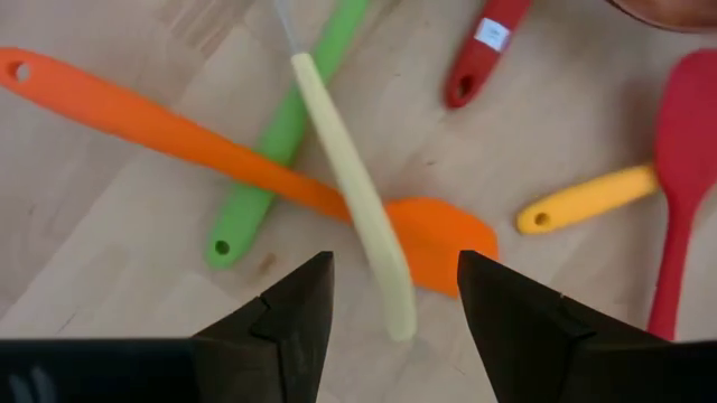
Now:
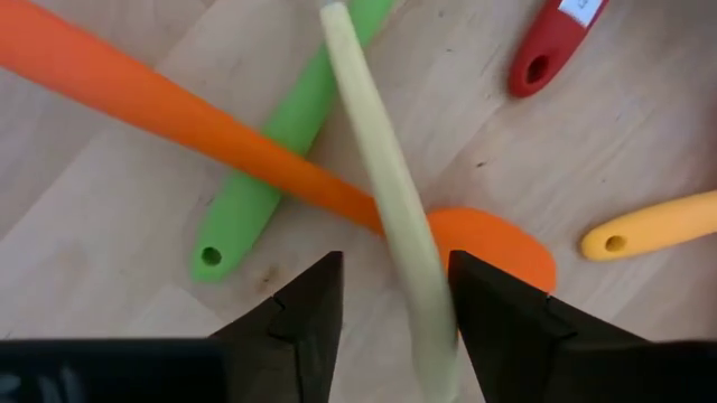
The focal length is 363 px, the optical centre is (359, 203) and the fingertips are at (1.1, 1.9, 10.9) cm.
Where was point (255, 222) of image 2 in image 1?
[254, 219]
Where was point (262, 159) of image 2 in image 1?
[257, 170]
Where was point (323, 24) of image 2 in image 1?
[293, 67]
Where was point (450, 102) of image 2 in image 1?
[402, 115]
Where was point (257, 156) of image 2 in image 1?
[253, 168]
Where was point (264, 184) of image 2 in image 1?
[259, 189]
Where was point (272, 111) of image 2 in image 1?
[262, 132]
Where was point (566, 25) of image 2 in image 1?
[482, 51]
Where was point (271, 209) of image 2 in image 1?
[265, 209]
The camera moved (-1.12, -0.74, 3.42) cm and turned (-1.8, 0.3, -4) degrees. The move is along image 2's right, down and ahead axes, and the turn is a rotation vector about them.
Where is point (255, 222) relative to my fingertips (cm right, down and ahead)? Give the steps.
Same point in image 1: (254, 219)
Lens distortion: small
With the camera's turn undone = (254, 219) rotated by (1.8, -0.3, 4) degrees = (252, 200)
Shift in y = 200 - 222 = -22 px
Pixels from centre = 200 - 203 = -3 px
Depth = (focal length · move down - pixels from centre · move ahead) / shift = (363 · (-0.74) - (-3) · 3.42) / (-22) = (-268.62 - (-10.26)) / (-22) = -258.36 / (-22) = 11.7 cm
Right of the camera = (x - centre x) · depth / focal length = (255 - 359) · 11.7 / 363 = -3.4 cm
Down from the camera = (y - centre y) · depth / focal length = (222 - 203) · 11.7 / 363 = 0.6 cm
From the fingertips = (right, down, depth) - fingertips = (-3.4, 0.6, 11.7) - (1.1, 1.9, 10.9) = (-4.5, -1.3, 0.8) cm
Is that point where the fingertips would close? maybe
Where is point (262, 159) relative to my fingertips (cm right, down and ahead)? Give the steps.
Same point in image 1: (257, 170)
Lens distortion: small
With the camera's turn undone = (257, 170) rotated by (1.8, -0.3, 4) degrees = (258, 151)
Shift in y = 151 - 159 = -8 px, too small to triangulate
Estimated depth ≈ 9.9 cm
Right of the camera = (x - centre x) · depth / focal length = (262 - 359) · 9.9 / 363 = -2.6 cm
Down from the camera = (y - centre y) · depth / focal length = (159 - 203) · 9.9 / 363 = -1.2 cm
From the fingertips = (right, down, depth) - fingertips = (-2.6, -1.2, 9.9) - (1.1, 1.9, 10.9) = (-3.7, -3.1, -1.0) cm
Is that point where the fingertips would close? no
